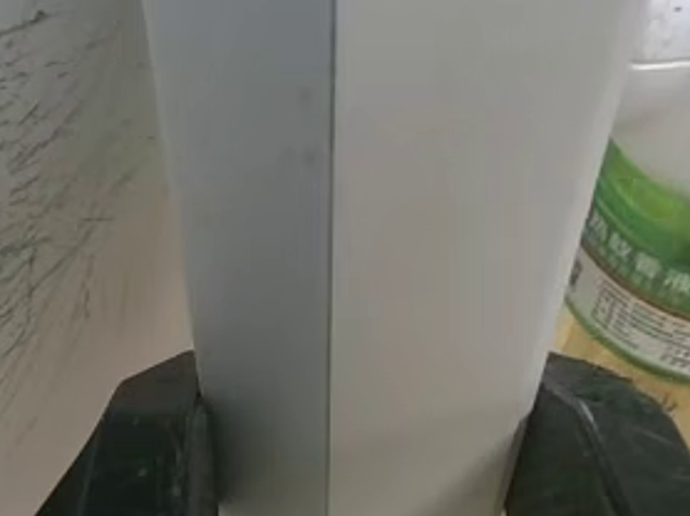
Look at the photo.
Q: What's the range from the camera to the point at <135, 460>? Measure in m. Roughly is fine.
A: around 0.07 meters
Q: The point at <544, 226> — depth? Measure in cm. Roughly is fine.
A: around 7 centimeters
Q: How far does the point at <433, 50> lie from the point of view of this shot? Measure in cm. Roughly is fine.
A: around 6 centimeters
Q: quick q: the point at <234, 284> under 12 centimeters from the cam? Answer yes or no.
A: yes
